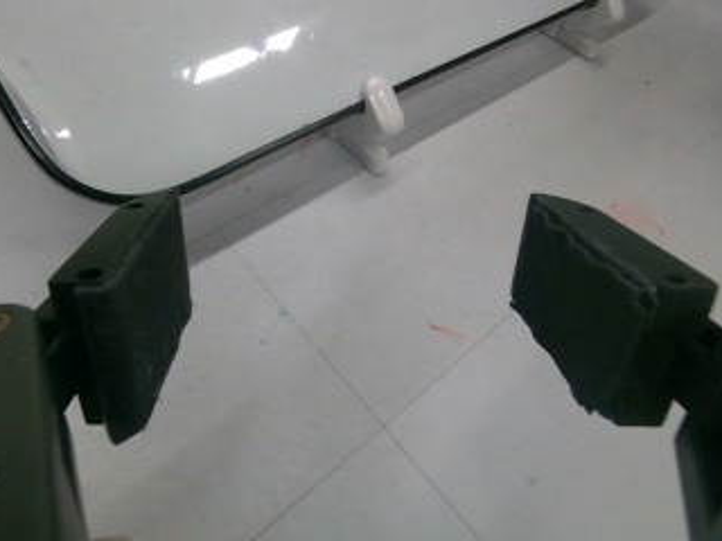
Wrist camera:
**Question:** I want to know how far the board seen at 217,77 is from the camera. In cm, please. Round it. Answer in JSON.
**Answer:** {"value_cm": 15}

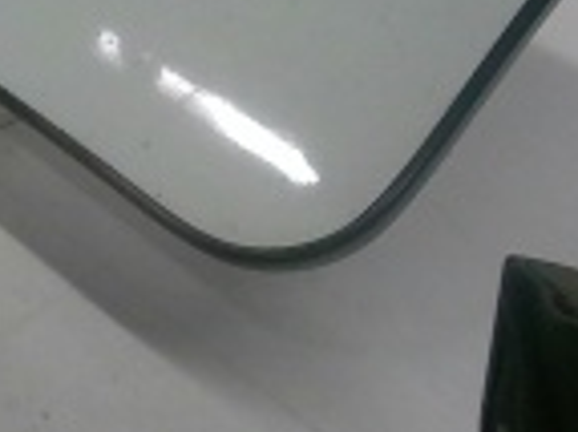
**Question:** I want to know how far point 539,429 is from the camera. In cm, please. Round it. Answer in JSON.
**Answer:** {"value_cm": 10}

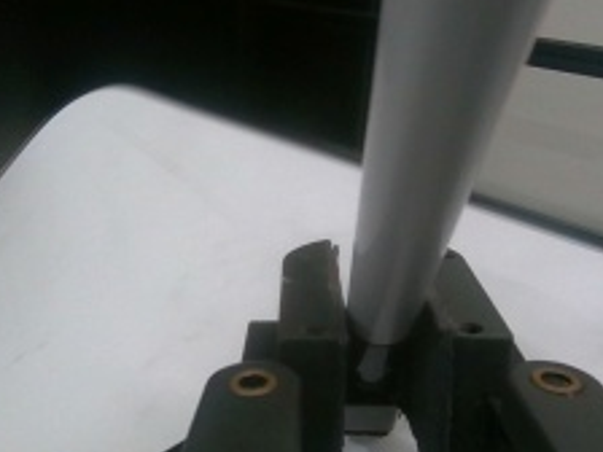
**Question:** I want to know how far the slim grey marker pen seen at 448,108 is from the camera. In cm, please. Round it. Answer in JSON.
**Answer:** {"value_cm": 5}

